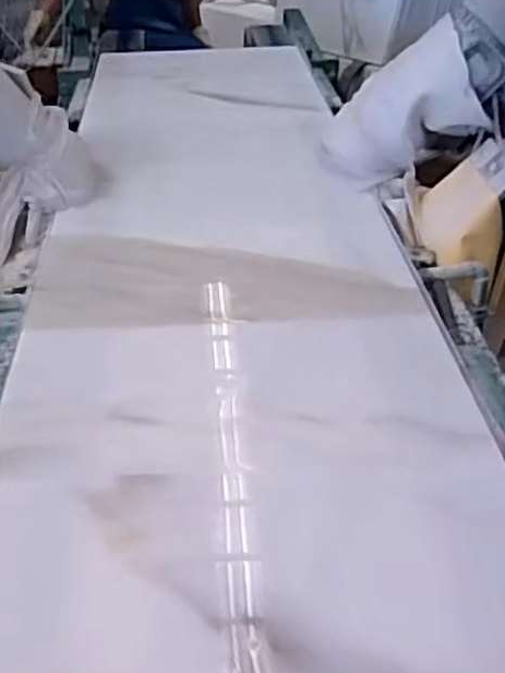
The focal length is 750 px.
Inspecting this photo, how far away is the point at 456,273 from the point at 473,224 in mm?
84

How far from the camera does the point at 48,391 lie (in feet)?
3.049

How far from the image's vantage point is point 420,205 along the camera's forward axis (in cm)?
138.6

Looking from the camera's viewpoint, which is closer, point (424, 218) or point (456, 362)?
point (456, 362)

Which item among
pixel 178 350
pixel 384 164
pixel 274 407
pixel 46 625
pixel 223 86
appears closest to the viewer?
pixel 46 625

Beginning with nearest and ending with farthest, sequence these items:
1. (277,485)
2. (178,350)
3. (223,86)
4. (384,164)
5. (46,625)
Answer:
(46,625), (277,485), (178,350), (384,164), (223,86)

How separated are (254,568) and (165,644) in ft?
0.381

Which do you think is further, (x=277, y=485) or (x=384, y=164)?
(x=384, y=164)

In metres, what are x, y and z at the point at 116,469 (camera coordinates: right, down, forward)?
(-0.154, 0.150, 0.824)

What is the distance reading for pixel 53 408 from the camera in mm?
903

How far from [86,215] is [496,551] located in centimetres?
92.9

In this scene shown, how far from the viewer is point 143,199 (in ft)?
4.598

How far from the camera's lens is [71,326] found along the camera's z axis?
1041 mm

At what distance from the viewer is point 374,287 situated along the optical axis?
1105 mm

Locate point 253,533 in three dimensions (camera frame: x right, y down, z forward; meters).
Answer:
(0.001, 0.204, 0.759)

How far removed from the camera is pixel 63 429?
872 millimetres

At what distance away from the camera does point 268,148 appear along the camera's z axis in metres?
1.553

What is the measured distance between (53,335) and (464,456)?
0.564 meters

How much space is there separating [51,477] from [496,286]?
863 millimetres

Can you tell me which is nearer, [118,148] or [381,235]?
[381,235]

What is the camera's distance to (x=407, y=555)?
0.734m

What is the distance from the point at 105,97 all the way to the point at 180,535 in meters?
1.387

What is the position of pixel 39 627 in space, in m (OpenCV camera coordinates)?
(-0.194, 0.266, 0.655)
